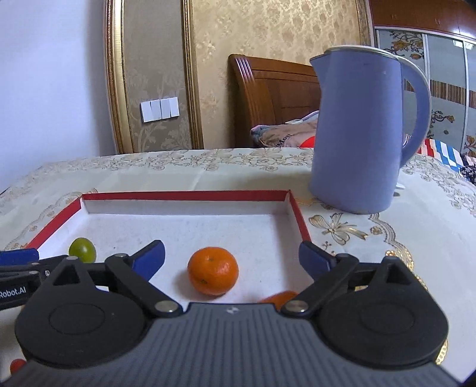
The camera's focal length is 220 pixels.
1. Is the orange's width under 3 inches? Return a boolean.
True
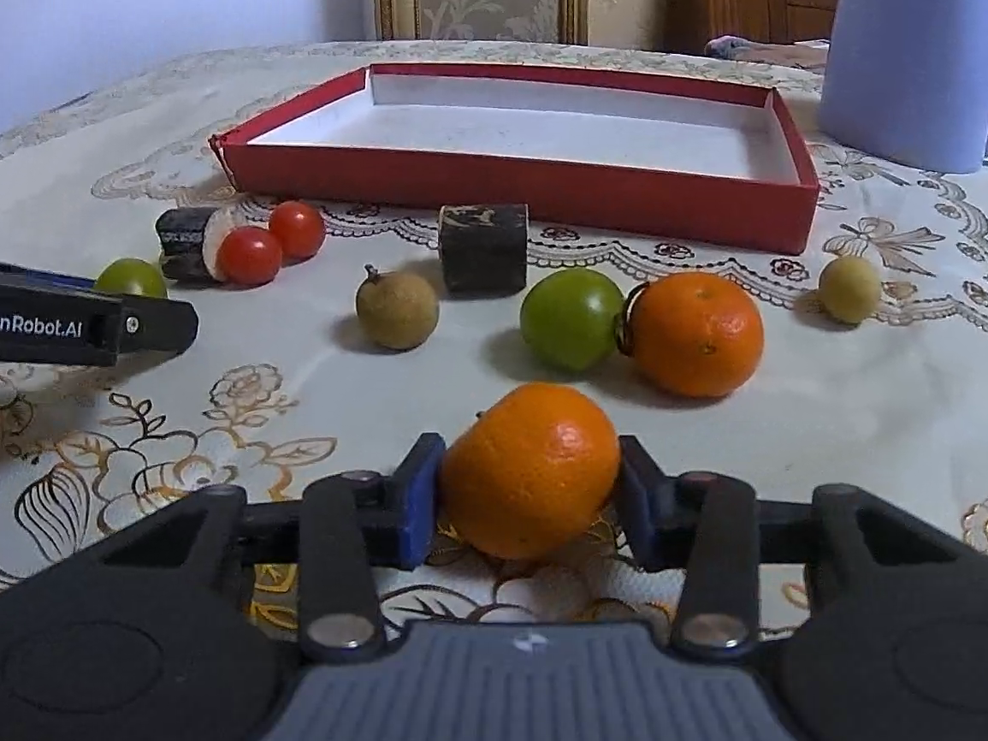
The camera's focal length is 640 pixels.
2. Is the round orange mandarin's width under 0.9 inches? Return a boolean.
False
